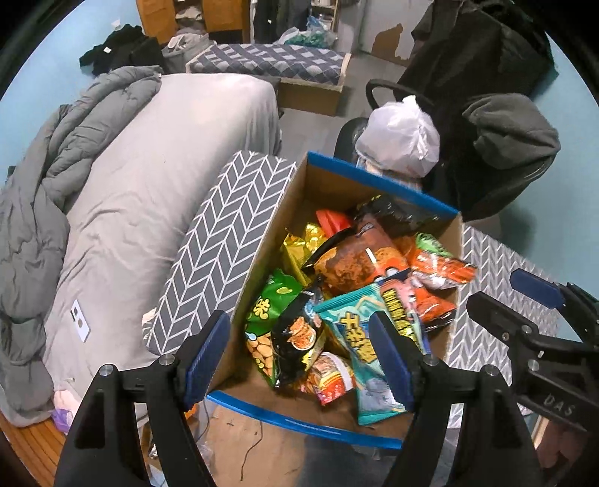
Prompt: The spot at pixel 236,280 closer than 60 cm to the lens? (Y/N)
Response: Y

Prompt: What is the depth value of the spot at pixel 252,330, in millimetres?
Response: Approx. 238 mm

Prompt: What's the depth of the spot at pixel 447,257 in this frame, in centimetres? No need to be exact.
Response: Approx. 22 cm

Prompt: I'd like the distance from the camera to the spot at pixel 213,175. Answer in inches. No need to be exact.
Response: Approx. 29 in

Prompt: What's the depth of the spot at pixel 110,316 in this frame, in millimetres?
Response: Approx. 516 mm

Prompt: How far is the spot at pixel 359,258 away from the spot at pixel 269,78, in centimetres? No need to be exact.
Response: Approx. 143 cm

